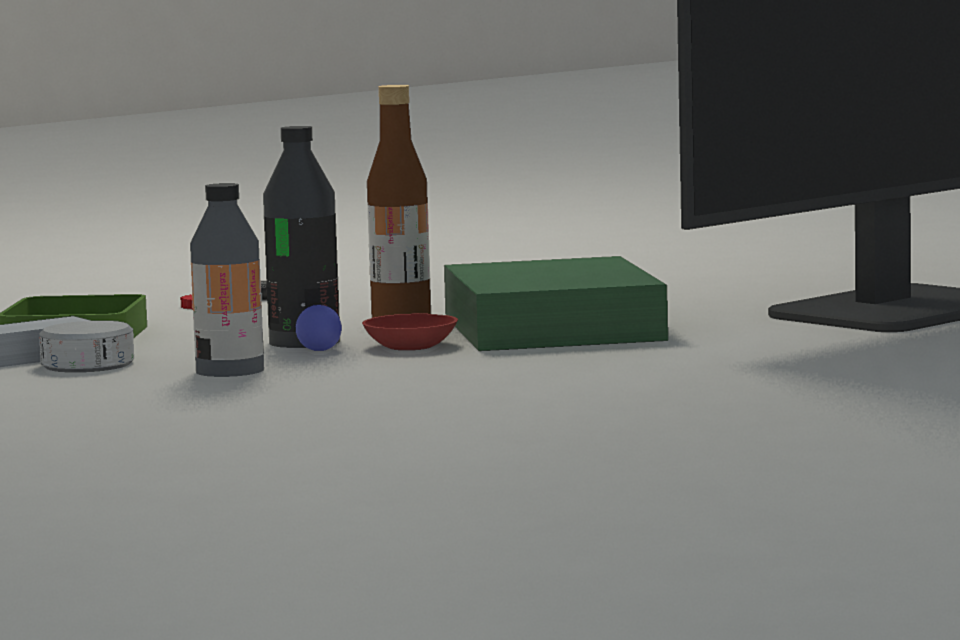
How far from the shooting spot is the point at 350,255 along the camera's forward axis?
3.24 m

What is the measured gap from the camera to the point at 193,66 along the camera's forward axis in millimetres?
5536

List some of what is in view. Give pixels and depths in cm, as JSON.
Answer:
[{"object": "ball", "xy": [318, 328], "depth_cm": 254.9}, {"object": "bottle", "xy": [298, 238], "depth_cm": 257.8}]

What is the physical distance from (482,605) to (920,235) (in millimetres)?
1726

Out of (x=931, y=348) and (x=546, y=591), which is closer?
(x=546, y=591)

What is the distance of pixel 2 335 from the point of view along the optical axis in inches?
99.76

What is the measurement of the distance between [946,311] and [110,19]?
303.6 centimetres

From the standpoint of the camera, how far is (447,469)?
2033 millimetres

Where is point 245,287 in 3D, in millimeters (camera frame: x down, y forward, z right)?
(-29, 2445, -207)

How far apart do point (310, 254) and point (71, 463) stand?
1.764 feet

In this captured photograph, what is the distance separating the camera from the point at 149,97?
546.4cm

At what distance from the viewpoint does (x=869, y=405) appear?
2230 mm

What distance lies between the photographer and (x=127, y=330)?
2517mm

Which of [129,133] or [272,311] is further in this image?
[129,133]

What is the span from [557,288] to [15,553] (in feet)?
2.80

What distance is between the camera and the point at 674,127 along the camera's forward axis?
4799 millimetres

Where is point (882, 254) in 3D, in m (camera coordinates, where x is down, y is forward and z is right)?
(-0.064, 2.690, 0.391)

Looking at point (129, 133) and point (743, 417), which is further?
point (129, 133)
